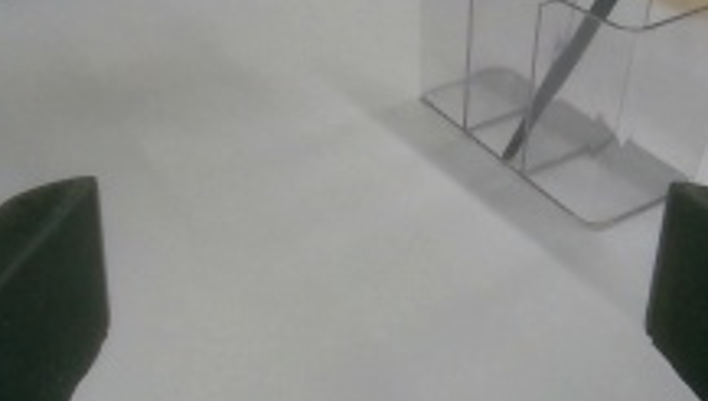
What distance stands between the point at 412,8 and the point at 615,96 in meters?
0.229

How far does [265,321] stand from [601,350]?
0.370ft

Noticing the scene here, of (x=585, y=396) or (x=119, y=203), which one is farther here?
(x=119, y=203)

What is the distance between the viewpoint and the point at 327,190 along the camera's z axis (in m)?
0.309

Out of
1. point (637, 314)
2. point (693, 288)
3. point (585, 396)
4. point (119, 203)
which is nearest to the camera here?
point (693, 288)

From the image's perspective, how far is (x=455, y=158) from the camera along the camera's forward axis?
1.063 ft

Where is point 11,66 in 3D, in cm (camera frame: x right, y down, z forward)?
(-20.6, -8.0, 41.0)

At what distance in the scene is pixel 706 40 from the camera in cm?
24.5

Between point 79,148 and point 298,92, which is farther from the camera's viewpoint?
point 298,92

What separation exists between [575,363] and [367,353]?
67 millimetres

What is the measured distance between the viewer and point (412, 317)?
0.826 feet

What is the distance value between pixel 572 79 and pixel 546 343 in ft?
0.309

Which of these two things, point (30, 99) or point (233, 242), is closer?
point (233, 242)

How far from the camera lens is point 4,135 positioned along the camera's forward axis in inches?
13.89

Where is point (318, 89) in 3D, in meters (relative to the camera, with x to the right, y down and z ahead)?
(-0.020, -0.059, 0.375)

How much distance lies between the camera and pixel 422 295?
0.260 metres

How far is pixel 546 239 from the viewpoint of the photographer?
11.02 inches

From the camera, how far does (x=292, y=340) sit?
24.4 centimetres

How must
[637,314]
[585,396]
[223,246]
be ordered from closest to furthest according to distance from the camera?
[585,396] → [637,314] → [223,246]

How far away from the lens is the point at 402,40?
1.365 ft

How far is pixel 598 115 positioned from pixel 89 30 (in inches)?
12.89

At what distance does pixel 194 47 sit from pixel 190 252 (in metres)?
0.183

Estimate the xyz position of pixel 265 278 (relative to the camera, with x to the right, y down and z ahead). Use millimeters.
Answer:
(-34, 29, 268)
